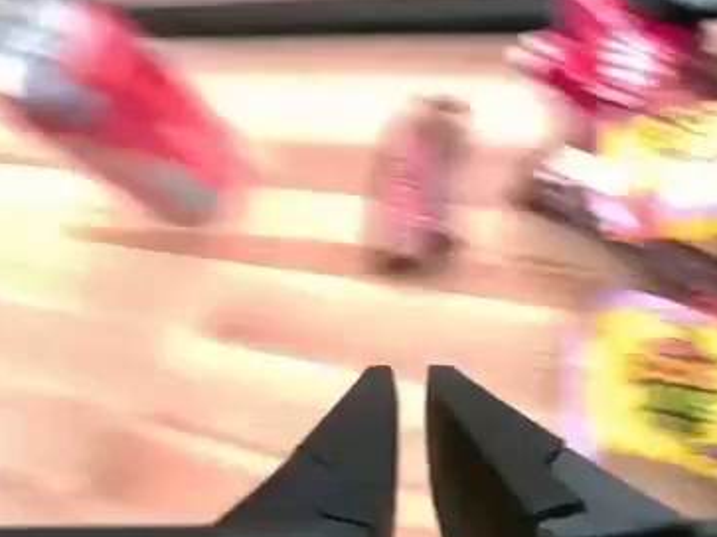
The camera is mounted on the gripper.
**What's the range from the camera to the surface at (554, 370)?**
0.269 m.

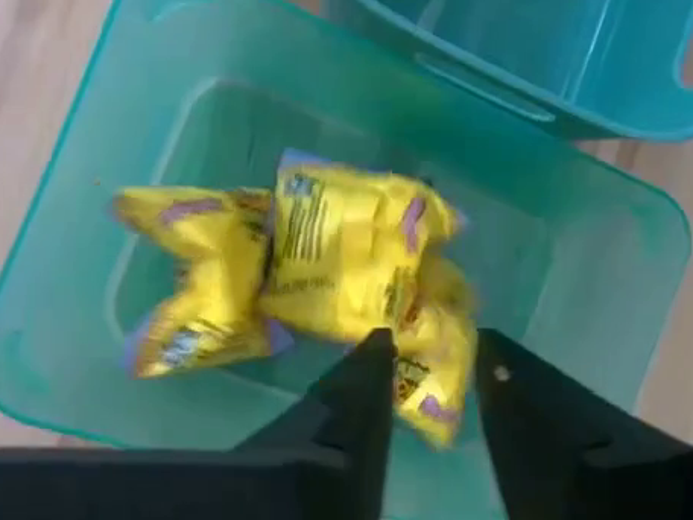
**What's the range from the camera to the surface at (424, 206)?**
0.134 m.

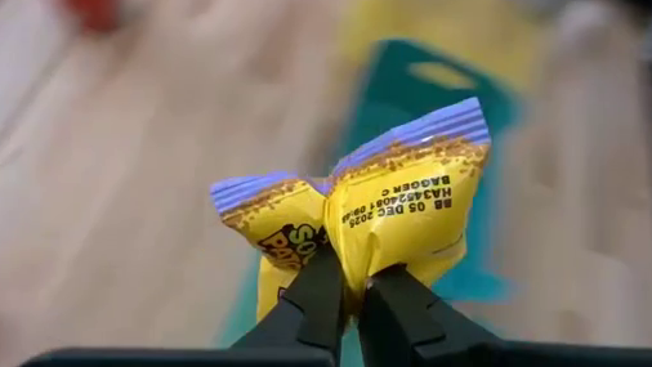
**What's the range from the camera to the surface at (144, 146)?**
0.341 m.

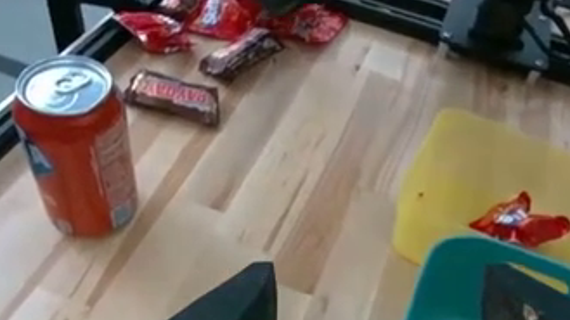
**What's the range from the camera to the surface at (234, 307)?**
0.083 m.

